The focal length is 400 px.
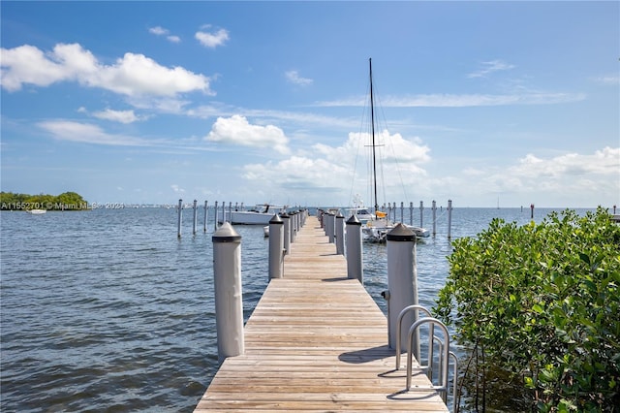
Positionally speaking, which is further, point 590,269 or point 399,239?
point 399,239

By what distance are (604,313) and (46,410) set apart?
7156mm

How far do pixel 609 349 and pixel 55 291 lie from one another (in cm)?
1579

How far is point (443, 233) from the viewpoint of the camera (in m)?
44.2

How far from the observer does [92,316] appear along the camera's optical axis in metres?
10.8

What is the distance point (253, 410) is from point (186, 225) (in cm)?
6031

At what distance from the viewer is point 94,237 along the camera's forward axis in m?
36.4

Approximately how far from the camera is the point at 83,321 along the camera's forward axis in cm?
1039

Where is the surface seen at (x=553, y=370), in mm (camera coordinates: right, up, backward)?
(1632, -1100, -2656)

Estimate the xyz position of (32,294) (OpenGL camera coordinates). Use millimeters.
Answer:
(-9389, -2966, -13414)

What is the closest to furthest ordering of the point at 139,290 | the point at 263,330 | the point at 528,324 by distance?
the point at 528,324 < the point at 263,330 < the point at 139,290

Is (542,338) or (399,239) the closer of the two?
(542,338)

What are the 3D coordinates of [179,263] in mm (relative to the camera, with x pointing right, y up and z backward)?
(-6757, -2939, -20562)

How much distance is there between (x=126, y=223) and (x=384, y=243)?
50.1 metres

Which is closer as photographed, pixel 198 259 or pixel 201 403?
pixel 201 403

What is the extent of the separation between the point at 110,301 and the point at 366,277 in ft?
31.5

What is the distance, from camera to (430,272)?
1761 cm

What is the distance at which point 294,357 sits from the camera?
4.14 m

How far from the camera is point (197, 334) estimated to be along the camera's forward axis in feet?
30.0

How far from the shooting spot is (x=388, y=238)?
4.34 metres

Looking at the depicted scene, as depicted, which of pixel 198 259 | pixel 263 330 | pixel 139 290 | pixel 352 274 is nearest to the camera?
pixel 263 330

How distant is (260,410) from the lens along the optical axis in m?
3.05

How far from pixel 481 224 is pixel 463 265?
221 feet
